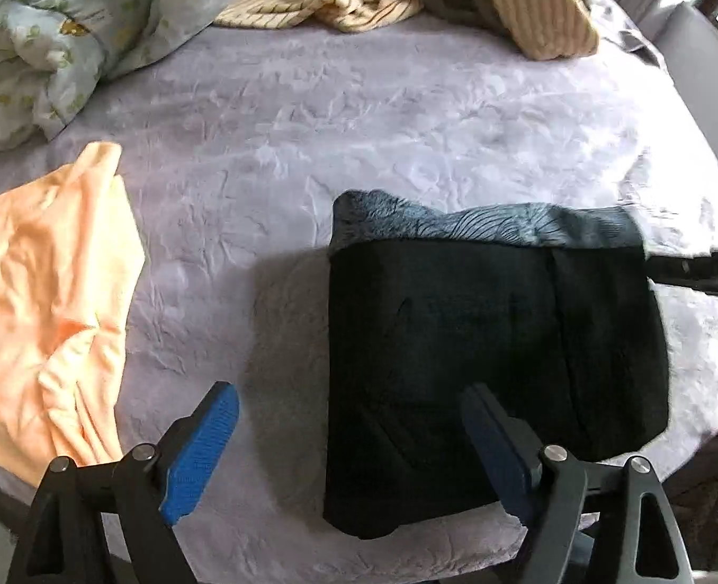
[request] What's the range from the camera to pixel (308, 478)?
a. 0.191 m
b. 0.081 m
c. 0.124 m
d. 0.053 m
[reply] a. 0.191 m
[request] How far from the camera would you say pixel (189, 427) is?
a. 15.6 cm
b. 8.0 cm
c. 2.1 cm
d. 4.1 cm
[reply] b. 8.0 cm
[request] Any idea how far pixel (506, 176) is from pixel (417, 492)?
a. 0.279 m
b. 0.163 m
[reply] a. 0.279 m
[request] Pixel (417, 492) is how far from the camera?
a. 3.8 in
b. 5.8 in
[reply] b. 5.8 in
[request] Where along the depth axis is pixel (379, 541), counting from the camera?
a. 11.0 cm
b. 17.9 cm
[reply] b. 17.9 cm
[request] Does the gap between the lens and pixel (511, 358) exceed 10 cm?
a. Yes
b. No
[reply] a. Yes
